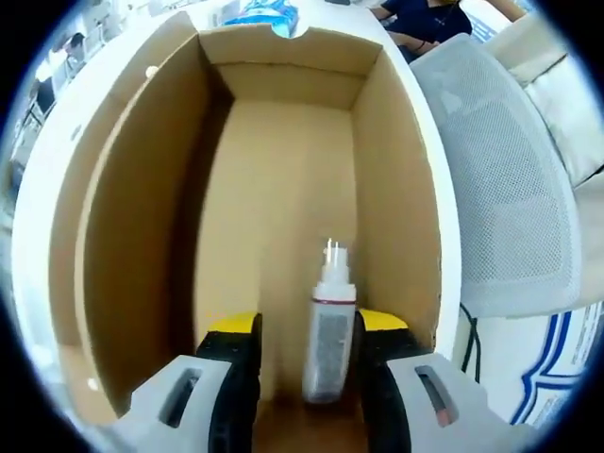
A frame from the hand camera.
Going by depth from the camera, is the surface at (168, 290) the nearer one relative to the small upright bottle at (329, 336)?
no

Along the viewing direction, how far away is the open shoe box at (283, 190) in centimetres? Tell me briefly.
The depth is 15.4 cm.

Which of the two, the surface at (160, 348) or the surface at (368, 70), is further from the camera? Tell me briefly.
The surface at (368, 70) is deeper.

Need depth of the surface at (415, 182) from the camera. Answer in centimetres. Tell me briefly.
The depth is 8.8 cm.

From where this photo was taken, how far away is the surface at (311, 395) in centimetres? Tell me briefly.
About 7.9 cm from the camera.

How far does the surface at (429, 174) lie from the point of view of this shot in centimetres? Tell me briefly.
Looks like 7.7 cm.

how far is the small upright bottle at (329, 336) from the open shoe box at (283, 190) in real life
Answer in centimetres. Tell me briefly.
I'd say 11.0 cm.

